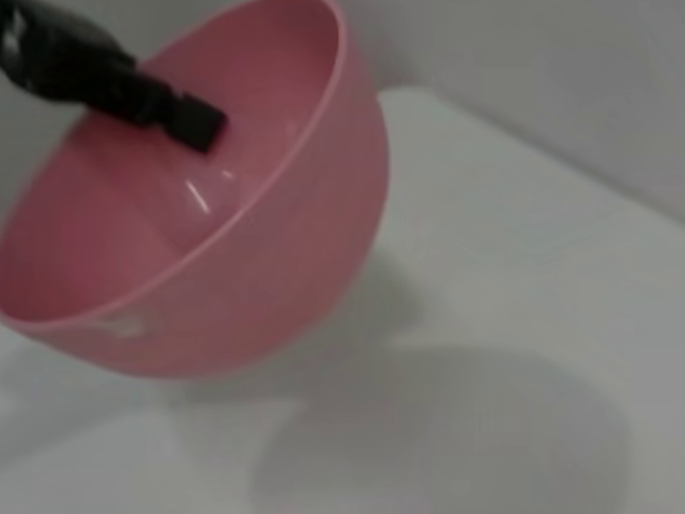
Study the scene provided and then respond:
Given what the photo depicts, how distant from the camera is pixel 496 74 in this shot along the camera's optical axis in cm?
65.5

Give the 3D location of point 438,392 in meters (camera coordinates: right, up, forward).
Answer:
(0.047, -0.067, 0.465)

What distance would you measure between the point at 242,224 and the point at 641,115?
1.070 feet

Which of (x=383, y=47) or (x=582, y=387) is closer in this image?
(x=582, y=387)

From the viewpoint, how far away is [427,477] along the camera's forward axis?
42.2 centimetres

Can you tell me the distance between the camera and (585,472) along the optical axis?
407 millimetres

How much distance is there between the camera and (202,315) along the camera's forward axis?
11.68 inches

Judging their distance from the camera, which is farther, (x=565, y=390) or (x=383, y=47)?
(x=383, y=47)

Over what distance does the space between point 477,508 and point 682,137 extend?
0.786ft

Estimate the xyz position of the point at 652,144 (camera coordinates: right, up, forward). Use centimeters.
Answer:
(17.5, 6.3, 53.9)

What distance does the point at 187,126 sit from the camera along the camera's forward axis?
42.7cm

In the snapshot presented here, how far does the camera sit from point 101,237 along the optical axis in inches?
16.64

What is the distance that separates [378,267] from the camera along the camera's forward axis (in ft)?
1.845

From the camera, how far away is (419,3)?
700 millimetres

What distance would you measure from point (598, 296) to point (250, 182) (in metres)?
0.197

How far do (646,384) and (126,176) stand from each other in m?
0.259
